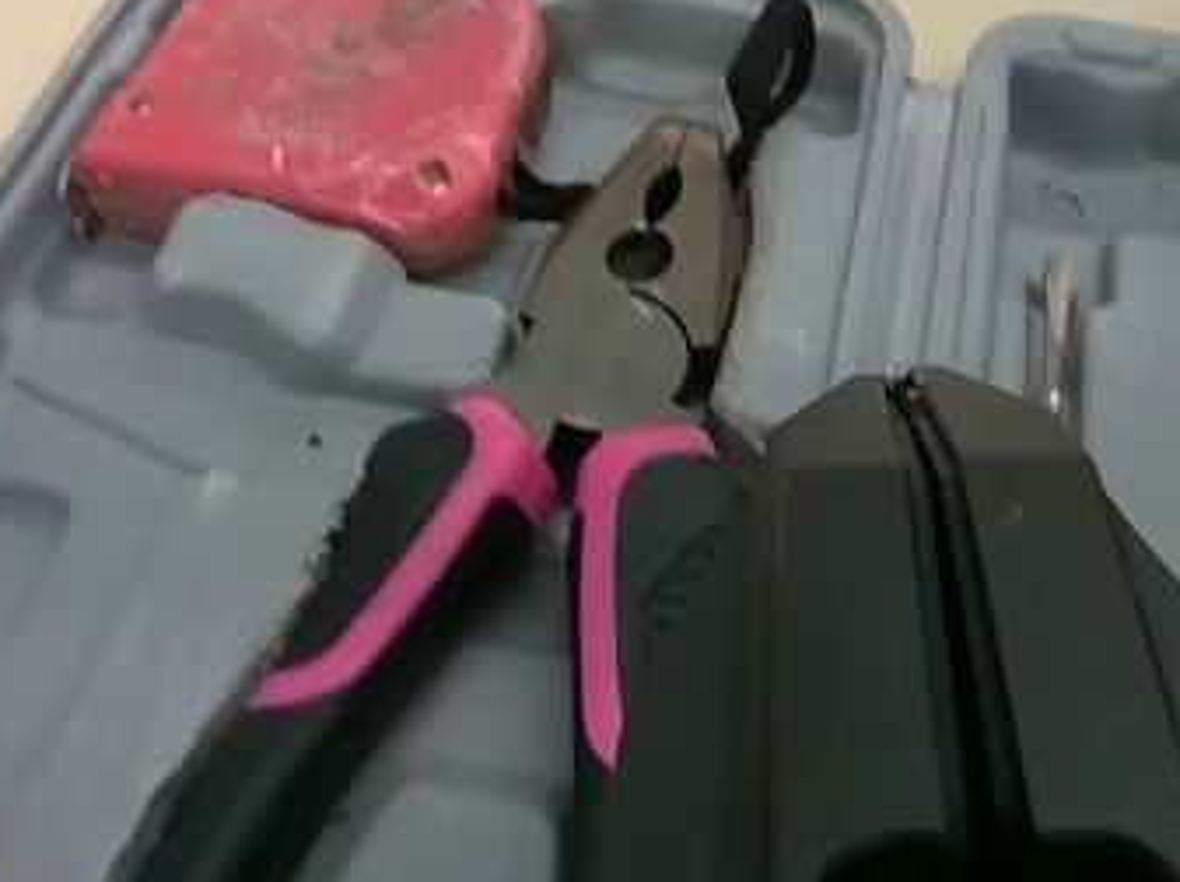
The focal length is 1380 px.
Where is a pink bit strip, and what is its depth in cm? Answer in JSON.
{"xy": [505, 467], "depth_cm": 16.1}
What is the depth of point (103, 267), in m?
0.186
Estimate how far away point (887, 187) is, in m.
0.197
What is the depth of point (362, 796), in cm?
14.8
